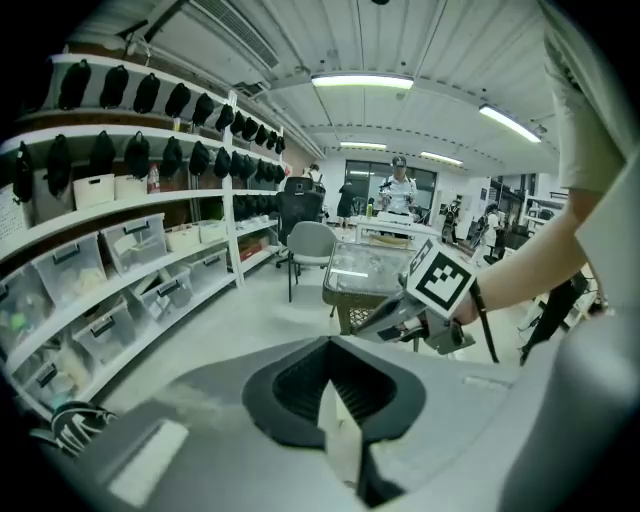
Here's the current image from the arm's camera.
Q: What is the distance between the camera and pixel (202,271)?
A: 3.5ft
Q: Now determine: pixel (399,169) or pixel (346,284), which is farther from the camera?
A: Pixel (399,169)
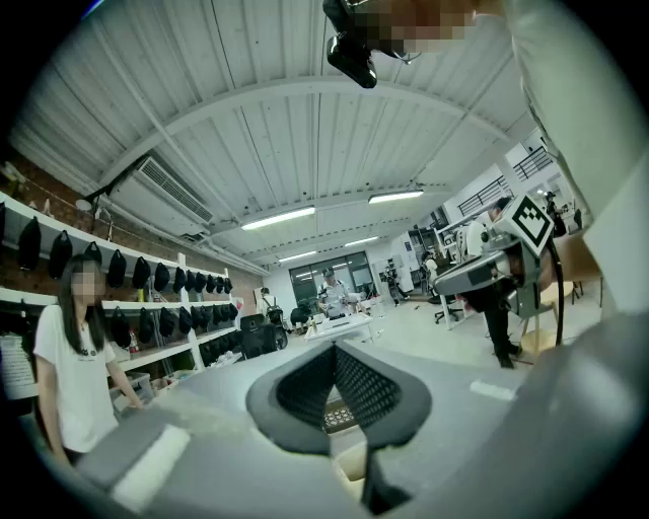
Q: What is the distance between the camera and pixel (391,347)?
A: 7.2ft
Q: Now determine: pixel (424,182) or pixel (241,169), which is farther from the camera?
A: Pixel (424,182)
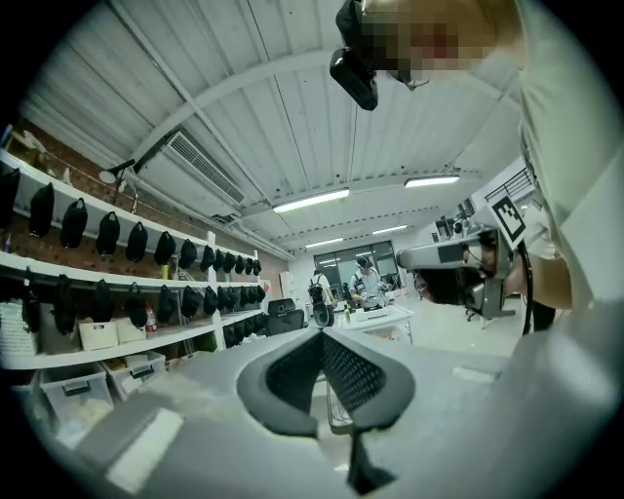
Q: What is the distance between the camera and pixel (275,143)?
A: 4.7ft
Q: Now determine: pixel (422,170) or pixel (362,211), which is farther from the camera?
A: Pixel (362,211)
